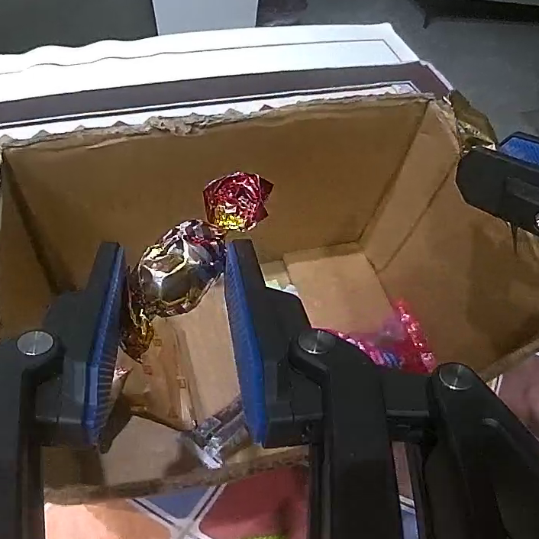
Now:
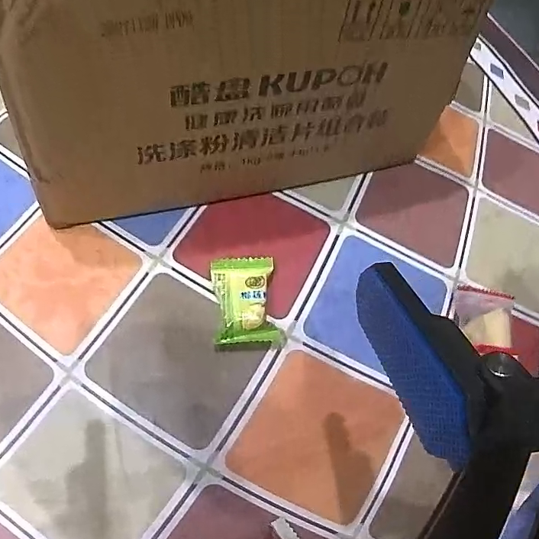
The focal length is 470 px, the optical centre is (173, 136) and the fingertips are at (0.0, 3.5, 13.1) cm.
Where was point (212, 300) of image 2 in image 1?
out of view
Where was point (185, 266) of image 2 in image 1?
[211, 537]
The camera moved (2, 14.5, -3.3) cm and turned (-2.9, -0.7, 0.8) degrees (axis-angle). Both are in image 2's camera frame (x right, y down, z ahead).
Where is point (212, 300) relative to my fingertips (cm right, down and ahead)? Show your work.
Same point in image 1: out of view, so can't triangulate
Estimated depth ≈ 22.0 cm
Right of the camera ≈ 1.9 cm
Down from the camera ≈ 8.0 cm
Offset = (right, down, depth) − fingertips = (1.9, 8.0, 22.0) − (0.0, 3.5, 13.1) = (1.9, 4.5, 8.9) cm
Would the fingertips close on that exact spot? no
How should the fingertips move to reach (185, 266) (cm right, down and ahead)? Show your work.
Same point in image 1: (211, 537)
Lens distortion: too large to triangulate
Estimated depth ≈ 23.2 cm
Right of the camera ≈ 0.6 cm
Down from the camera ≈ 6.6 cm
Offset = (right, down, depth) − fingertips = (0.6, 6.6, 23.2) − (0.0, 3.5, 13.1) = (0.6, 3.1, 10.1) cm
Would the fingertips close on that exact spot? no
